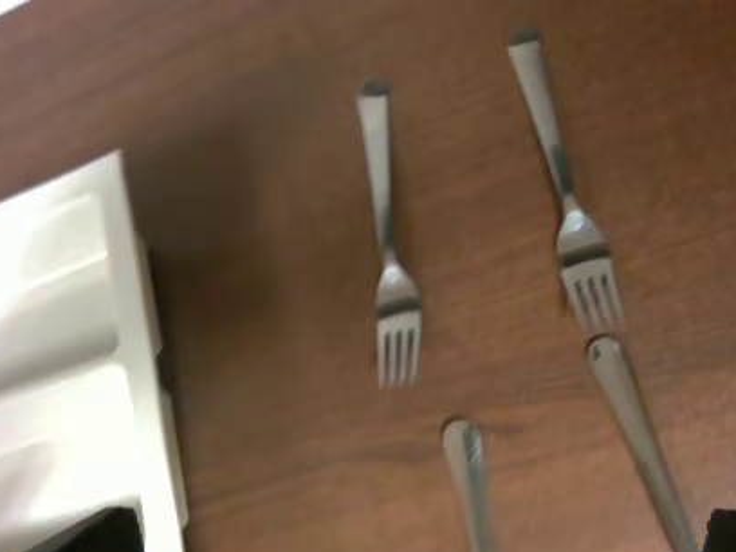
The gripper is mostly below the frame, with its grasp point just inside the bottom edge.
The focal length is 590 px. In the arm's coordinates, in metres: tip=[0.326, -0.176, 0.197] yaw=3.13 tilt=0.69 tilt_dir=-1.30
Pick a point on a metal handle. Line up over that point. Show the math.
Metal handle: pixel (460, 432)
Where the gripper would land: (513, 487)
Error right in the image ≈ -0.026 m
Error up in the image ≈ 0.027 m
Image right, in the arm's axes = (cos(yaw), sin(yaw)) = (cos(3.13), sin(3.13)) = (-1.000, 0.012)
Image up, in the arm's axes = (-sin(yaw), cos(yaw)) = (-0.012, -1.000)
Move = error right × image right + error up × image up = -0.026 × (-1.000, 0.012) + 0.027 × (-0.012, -1.000) = (0.026, -0.027) m
Goal = tip + move = (0.326, -0.176) + (0.026, -0.027) = (0.352, -0.203) m
Length of the move = √(0.026² + (-0.027)²) = 0.037 m
Lined up to begin with (within 0.02 m)? 0.037 ≥ 0.02, so no
